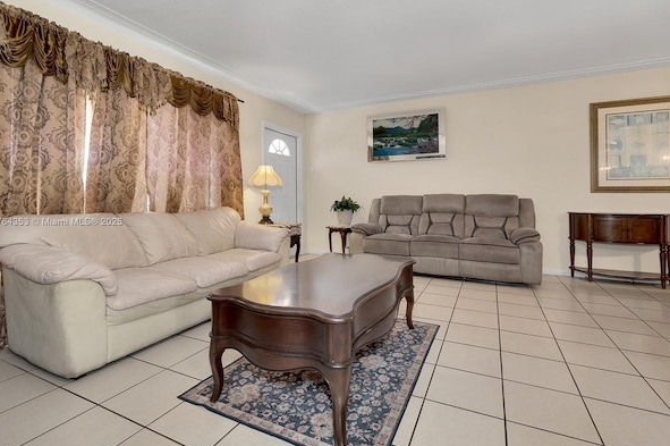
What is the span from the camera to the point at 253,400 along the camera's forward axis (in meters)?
1.63

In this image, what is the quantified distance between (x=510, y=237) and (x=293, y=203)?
3.31 meters

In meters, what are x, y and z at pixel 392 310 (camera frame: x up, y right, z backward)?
(-0.50, 0.33, -1.89)

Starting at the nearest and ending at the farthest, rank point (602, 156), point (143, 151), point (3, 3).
point (3, 3) < point (143, 151) < point (602, 156)

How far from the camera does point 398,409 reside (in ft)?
5.05

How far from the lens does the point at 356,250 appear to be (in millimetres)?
4485

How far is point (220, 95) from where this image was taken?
393 centimetres

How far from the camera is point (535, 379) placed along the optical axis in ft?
5.83

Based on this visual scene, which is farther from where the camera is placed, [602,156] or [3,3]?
[602,156]

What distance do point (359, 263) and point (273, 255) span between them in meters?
1.23

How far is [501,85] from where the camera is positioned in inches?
173

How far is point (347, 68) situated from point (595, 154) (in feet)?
10.5

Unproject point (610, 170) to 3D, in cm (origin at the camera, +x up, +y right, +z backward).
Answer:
(63, 331, -395)

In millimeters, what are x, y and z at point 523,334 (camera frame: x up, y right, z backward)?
(-801, 1356, -2378)

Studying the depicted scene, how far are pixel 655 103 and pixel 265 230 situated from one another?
15.2 ft

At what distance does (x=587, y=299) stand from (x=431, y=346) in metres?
2.06

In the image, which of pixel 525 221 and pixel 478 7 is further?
pixel 525 221

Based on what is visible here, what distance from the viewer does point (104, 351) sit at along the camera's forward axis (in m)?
1.92

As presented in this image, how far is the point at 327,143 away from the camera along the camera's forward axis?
18.6 ft

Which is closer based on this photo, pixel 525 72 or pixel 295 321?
pixel 295 321

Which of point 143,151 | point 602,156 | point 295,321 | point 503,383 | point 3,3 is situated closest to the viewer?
point 295,321

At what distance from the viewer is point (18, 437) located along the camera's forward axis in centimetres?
140

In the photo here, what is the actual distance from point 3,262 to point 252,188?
2767mm
